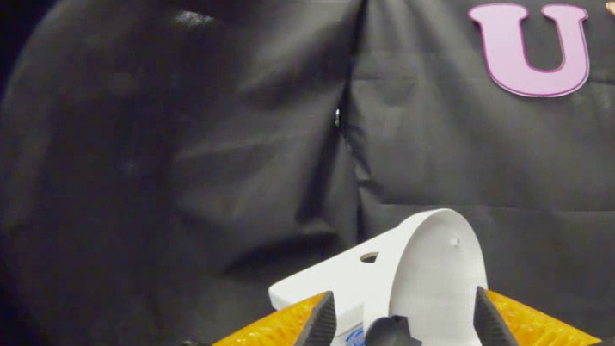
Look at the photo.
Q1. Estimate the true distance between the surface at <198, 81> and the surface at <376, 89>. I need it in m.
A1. 0.457

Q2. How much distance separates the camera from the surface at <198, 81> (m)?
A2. 0.437

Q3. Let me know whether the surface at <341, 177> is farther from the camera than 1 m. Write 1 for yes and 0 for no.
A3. 0

